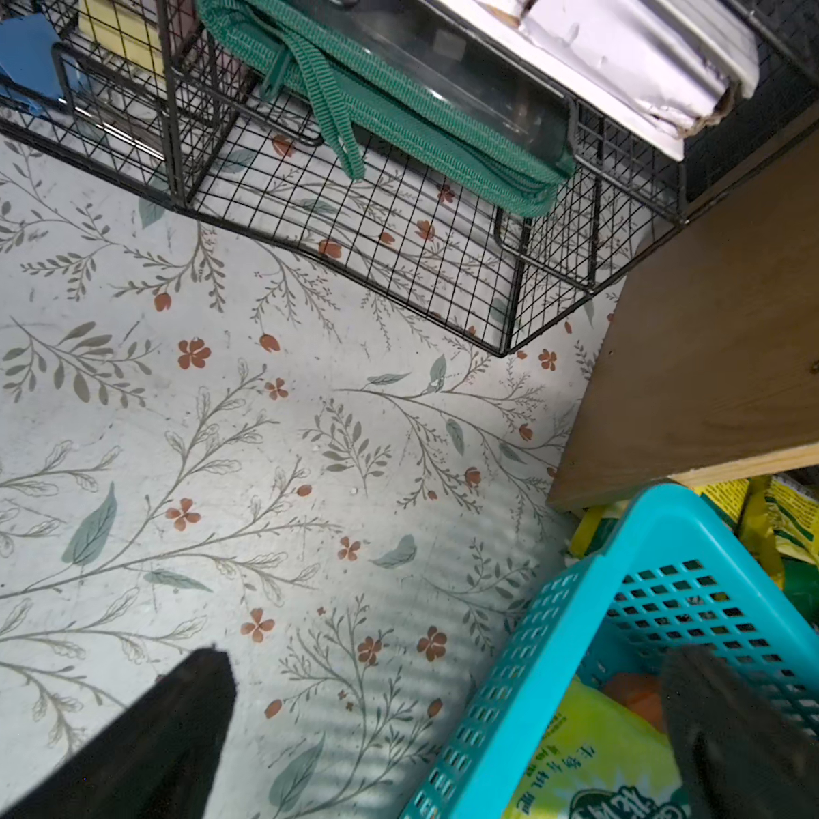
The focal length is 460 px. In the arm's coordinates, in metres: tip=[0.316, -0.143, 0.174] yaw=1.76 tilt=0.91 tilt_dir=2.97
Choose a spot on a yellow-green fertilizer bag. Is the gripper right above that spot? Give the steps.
Yellow-green fertilizer bag: at (603, 769)
Spot straight below the gripper: (312, 624)
Error right in the image ~ 0.111 m
Error up in the image ~ -0.051 m
Image right, in the arm's axes = (cos(yaw), sin(yaw)) = (cos(1.76), sin(1.76)) = (-0.188, 0.982)
Image up, in the arm's axes = (-sin(yaw), cos(yaw)) = (-0.982, -0.188)
Move = error right * image right + error up * image up = 0.111 * (-0.188, 0.982) + (-0.051) * (-0.982, -0.188) = (0.029, 0.119) m
New position = tip + move = (0.316, -0.143) + (0.029, 0.119) = (0.345, -0.024) m
Distance to move = sqrt(0.029**2 + 0.119**2) = 0.122 m
Lined up (within 0.02 m)? 0.122 >= 0.02, so no
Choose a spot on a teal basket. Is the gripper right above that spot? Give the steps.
Teal basket: at (671, 587)
Spot straight below the gripper: (312, 624)
Error right in the image ~ 0.175 m
Error up in the image ~ 0.016 m
Image right, in the arm's axes = (cos(yaw), sin(yaw)) = (cos(1.76), sin(1.76)) = (-0.188, 0.982)
Image up, in the arm's axes = (-sin(yaw), cos(yaw)) = (-0.982, -0.188)
Move = error right * image right + error up * image up = 0.175 * (-0.188, 0.982) + 0.016 * (-0.982, -0.188) = (-0.049, 0.169) m
New position = tip + move = (0.316, -0.143) + (-0.049, 0.169) = (0.267, 0.026) m
Distance to move = sqrt((-0.049)**2 + 0.169**2) = 0.176 m
Lined up (within 0.02 m)? 0.176 >= 0.02, so no
